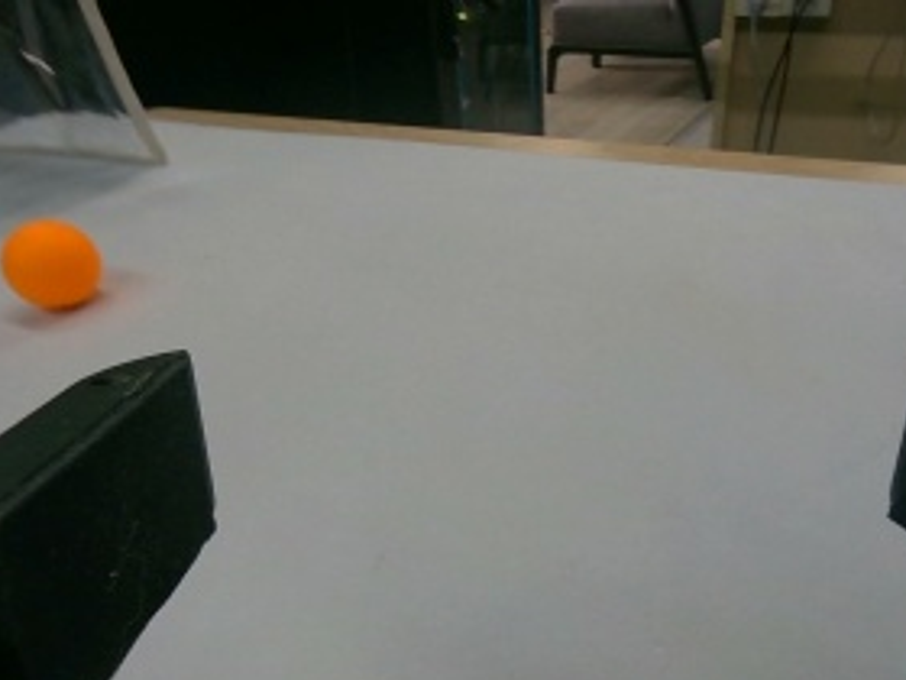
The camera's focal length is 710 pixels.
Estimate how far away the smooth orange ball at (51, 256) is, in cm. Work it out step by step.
Physical size ≈ 4.0 cm
Opposite edges: (51, 221), (51, 309)
Apparent size = 309 − 221 = 88 px
Depth = focal length × physical size ÷ apparent size = 710 × 4.0 ÷ 88 = 32.3 cm
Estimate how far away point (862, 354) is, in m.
0.26
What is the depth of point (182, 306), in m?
0.32
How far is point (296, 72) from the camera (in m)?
1.41
